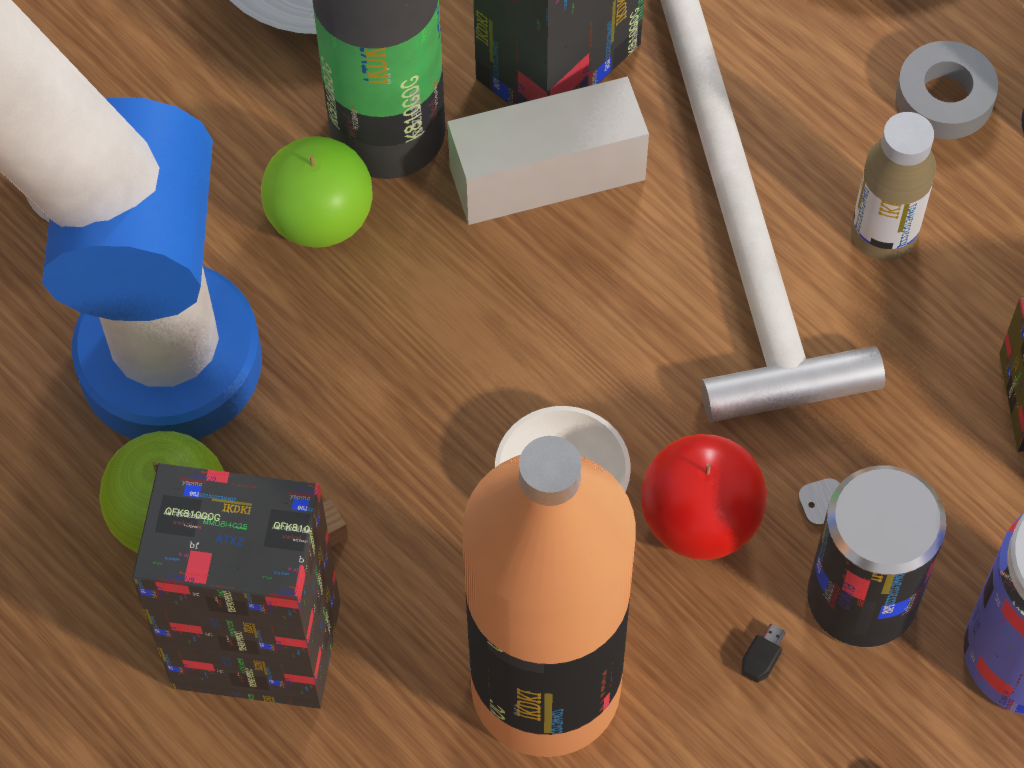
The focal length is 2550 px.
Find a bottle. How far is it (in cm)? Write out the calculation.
Position in the image: (547, 597)
Opposite edges: (466, 596), (629, 596)
Span in pixels = 629 - 466 = 163 px
Actual span ≈ 8.4 cm
Depth = focal length · actual span / span in pixels = 2550 · 8.4 / 163 = 131.4 cm
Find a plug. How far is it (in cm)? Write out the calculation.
Position in the image: (763, 654)
Opposite edges: (749, 677), (778, 627)
Span in pixels = √((778 - 749)² + (677 - 627)²) = 58 px
Actual span ≈ 3.6 cm
Depth = focal length · actual span / span in pixels = 2550 · 3.6 / 58 = 158.3 cm
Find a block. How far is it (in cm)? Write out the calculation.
Position in the image: (548, 150)
Opposite edges: (452, 174), (645, 126)
Span in pixels = √((645 - 452)² + (174 - 126)²) = 199 px
Actual span ≈ 12.6 cm
Depth = focal length · actual span / span in pixels = 2550 · 12.6 / 199 = 161.5 cm
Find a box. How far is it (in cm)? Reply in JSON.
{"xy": [239, 584], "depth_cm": 134.4}
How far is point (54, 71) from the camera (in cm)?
130.0
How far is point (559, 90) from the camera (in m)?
1.64
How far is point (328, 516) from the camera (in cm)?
152.8
